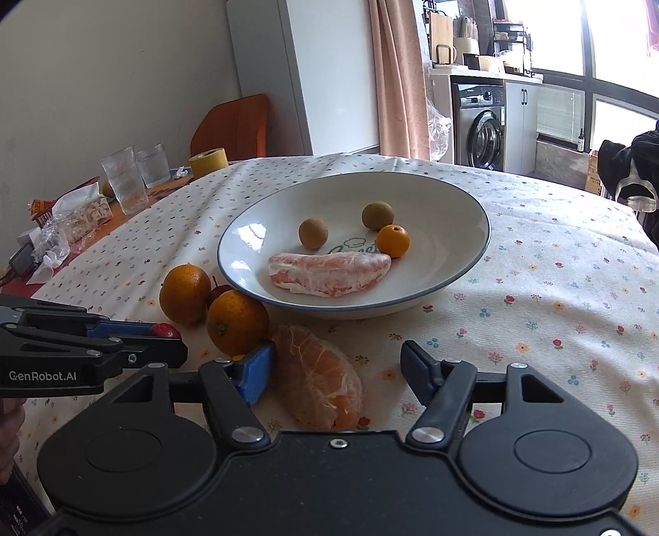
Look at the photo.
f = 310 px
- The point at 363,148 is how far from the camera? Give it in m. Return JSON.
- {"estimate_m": 1.152}
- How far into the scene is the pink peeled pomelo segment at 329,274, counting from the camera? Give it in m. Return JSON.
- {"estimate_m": 0.198}
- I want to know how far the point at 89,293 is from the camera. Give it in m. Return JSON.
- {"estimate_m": 0.273}
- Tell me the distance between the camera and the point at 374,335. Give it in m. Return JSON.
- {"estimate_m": 0.182}
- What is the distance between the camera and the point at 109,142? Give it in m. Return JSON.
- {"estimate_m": 0.966}
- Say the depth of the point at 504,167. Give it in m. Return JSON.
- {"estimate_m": 1.805}
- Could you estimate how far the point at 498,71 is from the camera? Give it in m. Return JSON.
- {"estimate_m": 1.431}
